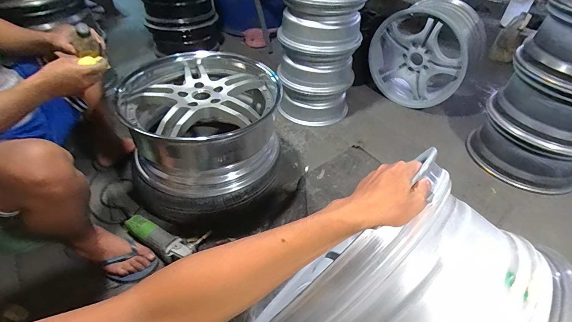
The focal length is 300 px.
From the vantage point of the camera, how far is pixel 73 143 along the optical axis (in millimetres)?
1239

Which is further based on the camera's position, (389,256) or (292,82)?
(292,82)

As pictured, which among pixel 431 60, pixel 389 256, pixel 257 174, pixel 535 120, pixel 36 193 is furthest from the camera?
pixel 431 60

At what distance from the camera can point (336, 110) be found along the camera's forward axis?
1454 mm

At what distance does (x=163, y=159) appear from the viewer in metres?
0.874

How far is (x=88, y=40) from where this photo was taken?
31.81 inches

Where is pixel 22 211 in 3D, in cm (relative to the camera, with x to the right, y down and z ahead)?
(-52.3, 10.0, 60.3)

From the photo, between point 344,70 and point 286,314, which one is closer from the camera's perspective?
point 286,314

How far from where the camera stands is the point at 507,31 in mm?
1863

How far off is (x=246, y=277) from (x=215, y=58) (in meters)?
0.964

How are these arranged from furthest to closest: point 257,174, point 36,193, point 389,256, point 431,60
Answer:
1. point 431,60
2. point 257,174
3. point 36,193
4. point 389,256

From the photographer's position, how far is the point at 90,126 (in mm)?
1176

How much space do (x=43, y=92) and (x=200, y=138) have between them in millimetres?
340

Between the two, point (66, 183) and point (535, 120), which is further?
point (535, 120)

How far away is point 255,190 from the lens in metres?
0.972

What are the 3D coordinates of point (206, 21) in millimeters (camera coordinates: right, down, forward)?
(-511, -899, 1952)

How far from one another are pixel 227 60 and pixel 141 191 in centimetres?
54.6

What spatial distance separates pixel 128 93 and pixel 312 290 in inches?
34.32

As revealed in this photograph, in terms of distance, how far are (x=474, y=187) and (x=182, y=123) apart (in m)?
1.051

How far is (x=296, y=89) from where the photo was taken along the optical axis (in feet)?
4.502

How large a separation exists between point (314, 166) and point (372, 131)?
1.233 feet

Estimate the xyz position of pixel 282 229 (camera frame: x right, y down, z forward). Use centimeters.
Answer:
(-0.4, 7.2, 32.2)

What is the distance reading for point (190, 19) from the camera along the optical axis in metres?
1.861
